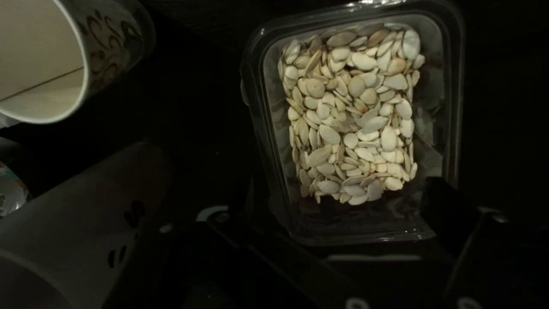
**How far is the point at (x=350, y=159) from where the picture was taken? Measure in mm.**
It's 276 mm away.

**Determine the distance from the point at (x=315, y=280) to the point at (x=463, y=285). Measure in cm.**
Looks like 3.5 cm.

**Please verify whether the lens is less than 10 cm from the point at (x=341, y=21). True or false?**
False

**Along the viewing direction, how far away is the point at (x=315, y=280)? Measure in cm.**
The camera is 7.7 cm from the point at (x=315, y=280).

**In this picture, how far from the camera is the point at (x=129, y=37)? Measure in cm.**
22.7 cm or so.

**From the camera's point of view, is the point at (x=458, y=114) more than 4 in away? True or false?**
True

